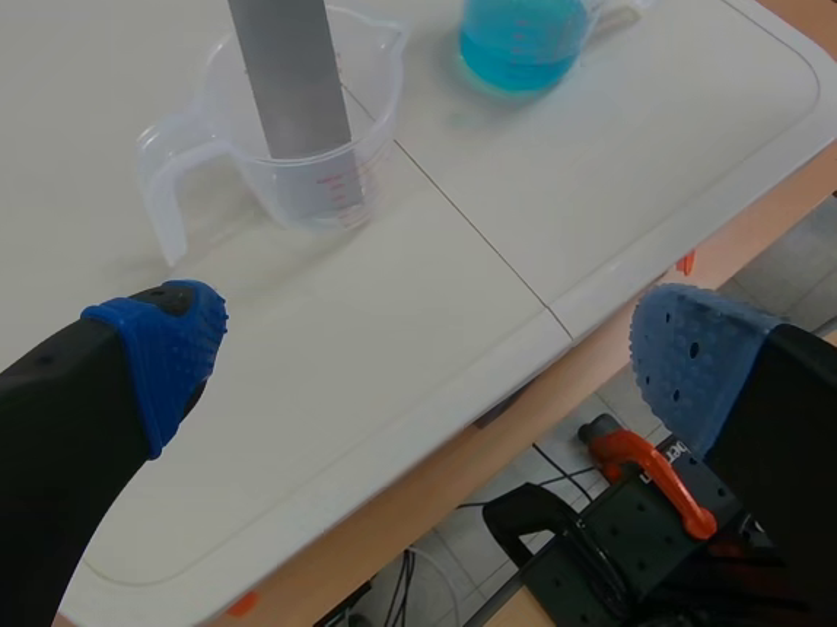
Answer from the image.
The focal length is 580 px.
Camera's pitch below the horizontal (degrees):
69°
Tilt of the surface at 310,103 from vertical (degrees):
28°
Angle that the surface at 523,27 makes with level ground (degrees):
89°
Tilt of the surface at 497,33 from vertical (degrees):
1°
